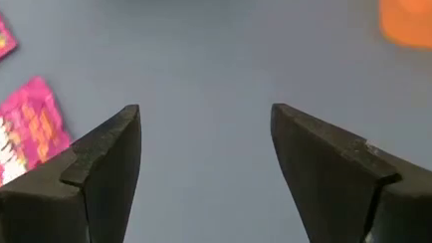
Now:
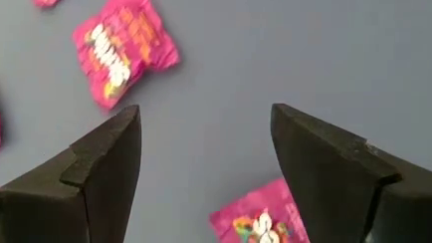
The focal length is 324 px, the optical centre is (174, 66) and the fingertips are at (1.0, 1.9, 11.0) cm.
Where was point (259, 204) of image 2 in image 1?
out of view
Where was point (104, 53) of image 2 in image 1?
[0, 150]
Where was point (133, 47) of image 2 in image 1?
[32, 145]
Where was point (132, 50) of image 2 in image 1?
[30, 148]
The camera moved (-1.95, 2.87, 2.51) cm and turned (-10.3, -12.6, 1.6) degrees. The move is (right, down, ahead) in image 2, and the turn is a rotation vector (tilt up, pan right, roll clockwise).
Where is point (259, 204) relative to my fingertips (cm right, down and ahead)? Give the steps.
In image 1: out of view, so can't triangulate
Depth: about 17.2 cm
Right of the camera = (x - centre x) * depth / focal length = (259 - 174) * 17.2 / 324 = 4.5 cm
Down from the camera = (y - centre y) * depth / focal length = (204 - 66) * 17.2 / 324 = 7.3 cm
Offset = (right, down, depth) - fingertips = (4.5, 7.3, 17.2) - (1.0, 1.9, 11.0) = (3.5, 5.4, 6.2) cm
Is that point where the fingertips would close? no
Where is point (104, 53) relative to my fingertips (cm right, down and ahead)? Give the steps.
In image 1: (0, 150)
Lens distortion: small
Corrected for the turn = (0, 150) rotated by (10.3, 12.6, -1.6) degrees = (88, 89)
Parallax in y = 89 - 53 = 36 px
Pixels from centre = 89 - 66 = 23 px
Depth = (focal length * move down - pixels from centre * move ahead) / parallax = (324 * 2.87 - 23 * 2.51) / 36 = (929.88 - 57.73) / 36 = 872.15 / 36 = 24.2 cm
Right of the camera = (x - centre x) * depth / focal length = (104 - 174) * 24.2 / 324 = -5.2 cm
Down from the camera = (y - centre y) * depth / focal length = (53 - 66) * 24.2 / 324 = -1.0 cm
Offset = (right, down, depth) - fingertips = (-5.2, -1.0, 24.2) - (1.0, 1.9, 11.0) = (-6.2, -2.9, 13.2) cm
Is that point where the fingertips would close? no
